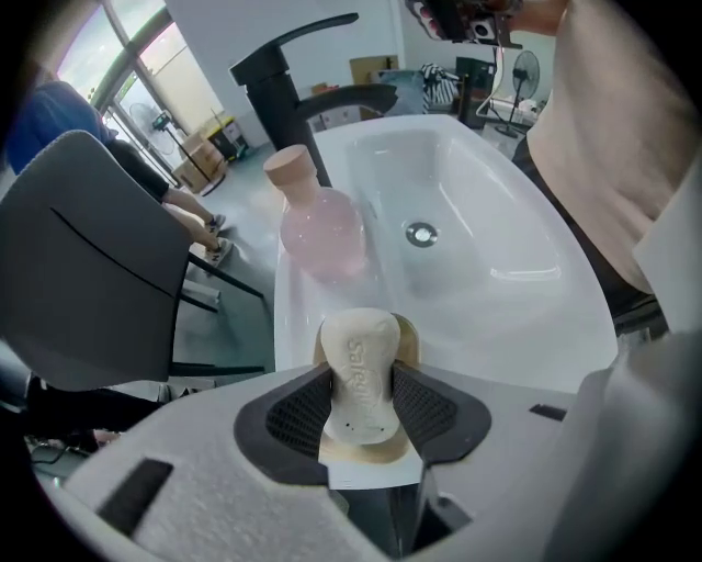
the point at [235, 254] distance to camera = 0.95 m
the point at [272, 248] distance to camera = 0.92 m
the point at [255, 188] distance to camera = 1.25 m
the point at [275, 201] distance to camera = 1.11 m
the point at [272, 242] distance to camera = 0.94 m
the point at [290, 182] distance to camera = 0.09 m
